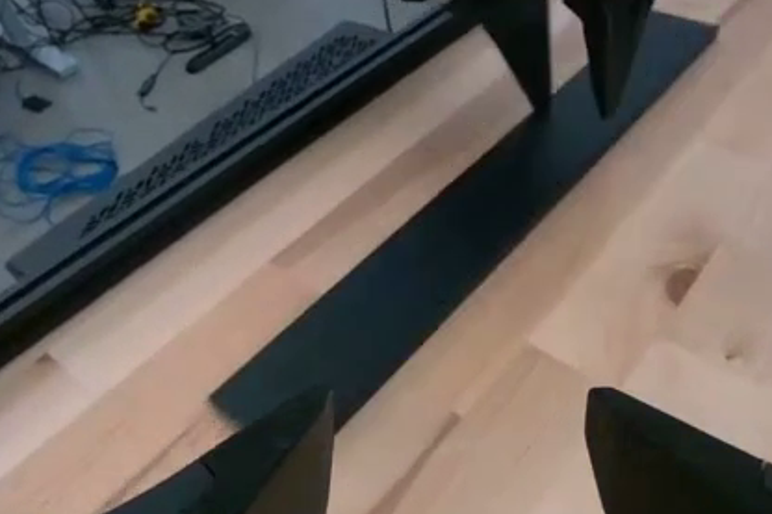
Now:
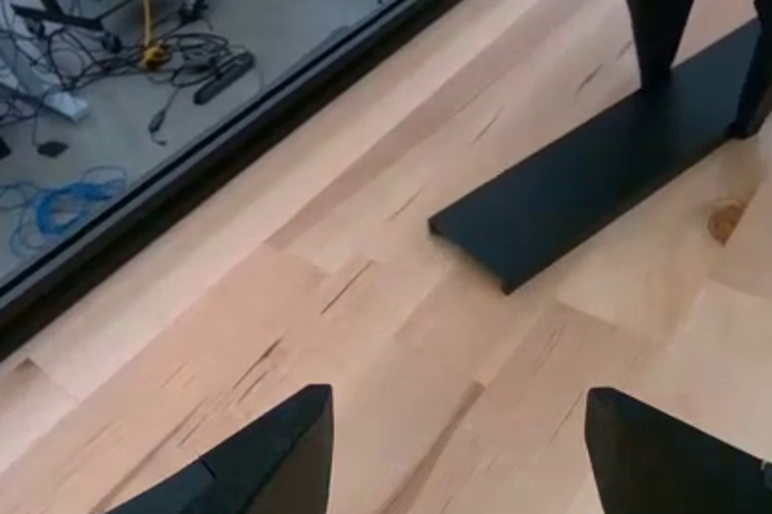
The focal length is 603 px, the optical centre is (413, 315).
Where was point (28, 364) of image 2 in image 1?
[46, 359]
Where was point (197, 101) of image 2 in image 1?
[190, 69]
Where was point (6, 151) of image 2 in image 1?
out of view
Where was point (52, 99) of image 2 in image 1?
[40, 52]
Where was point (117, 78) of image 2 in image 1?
[108, 37]
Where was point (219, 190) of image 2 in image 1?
[229, 204]
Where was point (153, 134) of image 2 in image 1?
[142, 99]
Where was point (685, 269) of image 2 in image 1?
[642, 325]
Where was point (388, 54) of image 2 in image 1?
[394, 83]
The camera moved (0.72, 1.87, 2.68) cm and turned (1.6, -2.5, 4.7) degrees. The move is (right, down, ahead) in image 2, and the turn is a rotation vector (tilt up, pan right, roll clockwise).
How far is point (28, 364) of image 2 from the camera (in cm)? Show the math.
Same point in image 1: (46, 359)
Lens distortion: small
Without the rotation = (46, 359) rotated by (-1.6, 2.5, -4.7) degrees = (85, 403)
Disparity in x = 85 - 28 = 57 px
Pixels from centre = 85 - 413 = -328 px
Depth = (focal length * move right - pixels from centre * move ahead) / disparity = (603 * 0.72 - (-328) * 2.68) / 57 = (434.16 - (-879.04)) / 57 = 1313.2 / 57 = 23.0 cm
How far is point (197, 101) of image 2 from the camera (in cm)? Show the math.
Same point in image 1: (190, 69)
Lens distortion: small
Without the rotation = (190, 69) rotated by (-1.6, 2.5, -4.7) degrees = (203, 109)
Disparity in y = 109 - 101 = 8 px, too small to triangulate
Estimated depth ~ 177.9 cm
